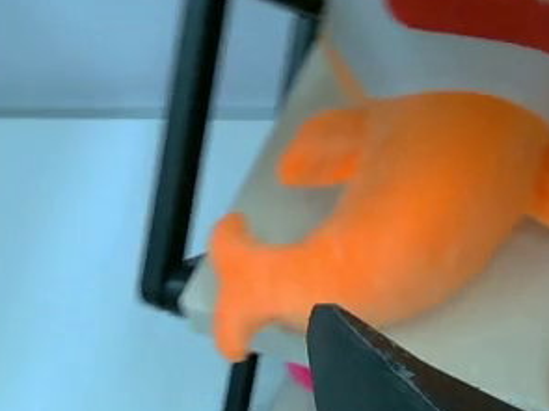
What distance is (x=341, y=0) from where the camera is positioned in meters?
0.318

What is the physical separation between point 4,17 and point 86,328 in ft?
1.069

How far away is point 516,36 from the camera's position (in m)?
0.293

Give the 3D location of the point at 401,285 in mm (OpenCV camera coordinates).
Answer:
(43, 28, 266)

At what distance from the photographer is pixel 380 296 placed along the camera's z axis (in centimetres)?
26.5

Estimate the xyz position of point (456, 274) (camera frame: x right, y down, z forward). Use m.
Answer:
(0.065, 0.025, 0.277)

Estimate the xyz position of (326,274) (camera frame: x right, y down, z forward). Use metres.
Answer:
(0.018, 0.024, 0.264)

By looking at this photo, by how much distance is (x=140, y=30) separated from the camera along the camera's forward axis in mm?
679

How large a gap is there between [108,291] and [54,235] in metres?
0.089

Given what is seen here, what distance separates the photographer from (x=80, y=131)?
2.423 feet

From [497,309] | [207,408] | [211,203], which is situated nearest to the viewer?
[497,309]

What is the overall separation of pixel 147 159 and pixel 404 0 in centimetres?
43.8

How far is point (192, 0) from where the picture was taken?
1.026 feet

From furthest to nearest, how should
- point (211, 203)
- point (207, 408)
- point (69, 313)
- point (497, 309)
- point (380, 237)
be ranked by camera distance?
1. point (211, 203)
2. point (69, 313)
3. point (207, 408)
4. point (497, 309)
5. point (380, 237)

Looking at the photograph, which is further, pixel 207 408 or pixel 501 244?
pixel 207 408

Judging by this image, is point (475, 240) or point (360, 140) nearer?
point (475, 240)

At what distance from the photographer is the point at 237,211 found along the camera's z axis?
12.66 inches

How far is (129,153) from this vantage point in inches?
27.87

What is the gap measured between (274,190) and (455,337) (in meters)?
0.094

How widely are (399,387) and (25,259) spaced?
58.8 cm

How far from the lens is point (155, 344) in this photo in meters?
0.568

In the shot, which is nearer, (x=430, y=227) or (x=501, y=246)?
(x=430, y=227)

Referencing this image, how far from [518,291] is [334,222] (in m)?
0.082
